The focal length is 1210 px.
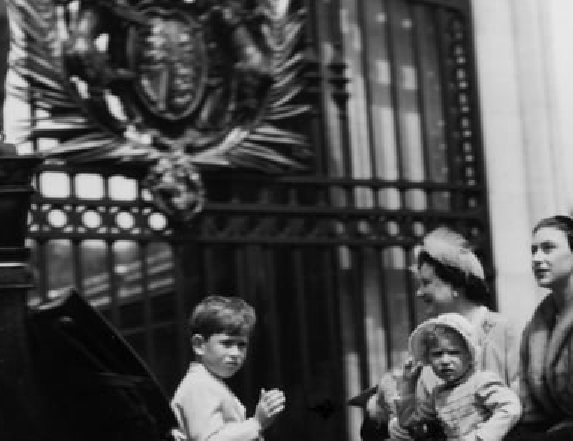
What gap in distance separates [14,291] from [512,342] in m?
1.71

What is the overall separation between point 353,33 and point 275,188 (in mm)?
954

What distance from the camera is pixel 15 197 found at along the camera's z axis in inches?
94.4

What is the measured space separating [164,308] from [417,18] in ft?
6.53

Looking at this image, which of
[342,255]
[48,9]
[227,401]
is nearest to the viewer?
[227,401]

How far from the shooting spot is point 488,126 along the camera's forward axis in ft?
20.3

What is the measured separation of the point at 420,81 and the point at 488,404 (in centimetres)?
299

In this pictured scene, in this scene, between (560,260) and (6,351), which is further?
(560,260)

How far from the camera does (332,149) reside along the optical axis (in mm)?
5617

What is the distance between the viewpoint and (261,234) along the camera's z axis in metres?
5.20

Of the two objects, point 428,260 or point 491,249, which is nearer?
point 428,260

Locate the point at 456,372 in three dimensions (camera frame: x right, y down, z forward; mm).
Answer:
(442, 396, 3100)

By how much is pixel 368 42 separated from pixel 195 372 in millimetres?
3082

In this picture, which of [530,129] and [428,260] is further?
[530,129]

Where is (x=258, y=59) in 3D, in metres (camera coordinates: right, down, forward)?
(-0.12, -0.69, 5.26)

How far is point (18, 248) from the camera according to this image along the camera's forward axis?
94.3 inches

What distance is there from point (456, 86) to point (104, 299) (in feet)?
6.79

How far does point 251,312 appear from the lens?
9.95 feet

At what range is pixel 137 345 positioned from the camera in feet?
16.9

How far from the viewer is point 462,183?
5768 millimetres

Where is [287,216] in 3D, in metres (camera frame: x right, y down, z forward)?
(0.00, -0.02, 5.31)

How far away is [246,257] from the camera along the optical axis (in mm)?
5144

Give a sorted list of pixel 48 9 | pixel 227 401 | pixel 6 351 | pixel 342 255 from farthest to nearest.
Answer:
pixel 342 255 → pixel 48 9 → pixel 227 401 → pixel 6 351
